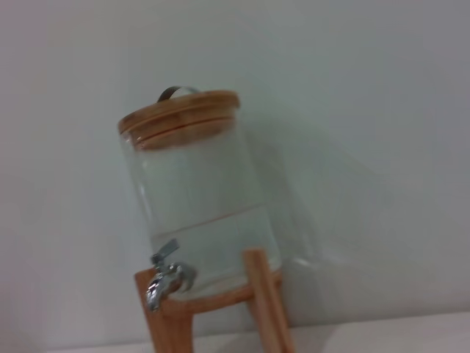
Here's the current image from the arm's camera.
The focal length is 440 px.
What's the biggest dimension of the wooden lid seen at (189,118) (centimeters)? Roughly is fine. It's 14 centimeters long.
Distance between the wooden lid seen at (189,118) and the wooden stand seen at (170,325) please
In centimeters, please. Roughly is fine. They're about 25 centimeters apart.
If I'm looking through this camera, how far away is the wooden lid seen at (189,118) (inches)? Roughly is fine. Maybe 19 inches.
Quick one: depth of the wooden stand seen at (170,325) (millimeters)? It's roughly 538 millimeters from the lens.
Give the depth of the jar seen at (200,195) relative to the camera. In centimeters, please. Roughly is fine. It's 49 centimeters away.
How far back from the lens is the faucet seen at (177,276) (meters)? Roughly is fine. 0.48 meters, roughly.
